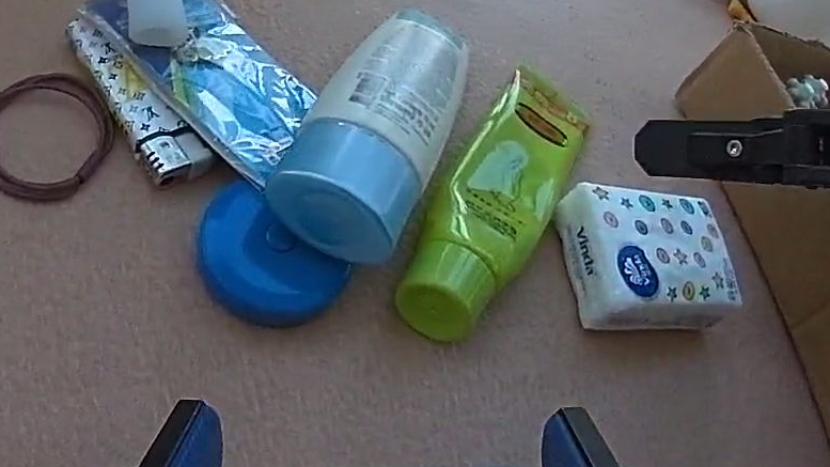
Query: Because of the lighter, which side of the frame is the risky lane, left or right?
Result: left
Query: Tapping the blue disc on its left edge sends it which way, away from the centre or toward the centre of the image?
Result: toward the centre
